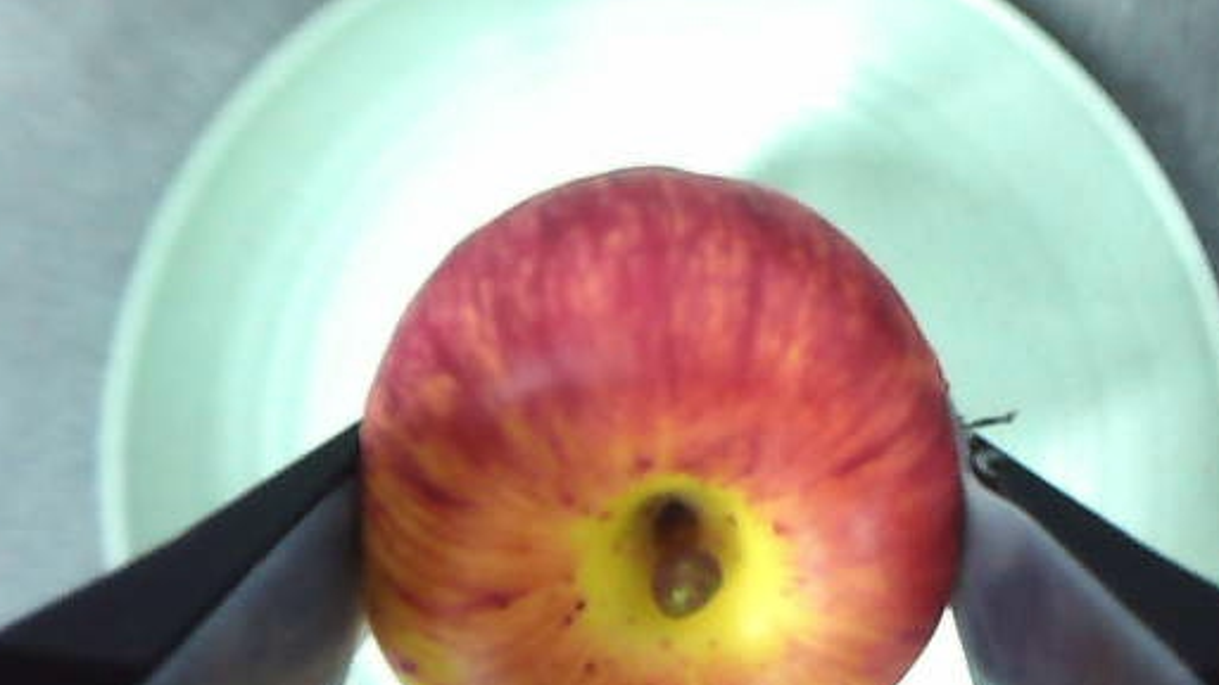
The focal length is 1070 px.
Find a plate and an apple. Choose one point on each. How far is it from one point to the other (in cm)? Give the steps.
Plate: pixel (775, 44), depth ~ 20.0 cm
Apple: pixel (664, 493), depth ~ 10.9 cm
Gap across the image ~ 6.6 cm
Depth gap = 20.0 - 10.9 = 9.1 cm
Total distance = sqrt(gap across the image**2 + depth gap**2) = sqrt(6.6**2 + 9.1**2) = 11.2 cm
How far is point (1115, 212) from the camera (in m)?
0.180
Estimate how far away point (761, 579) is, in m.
0.108
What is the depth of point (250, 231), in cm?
20.6
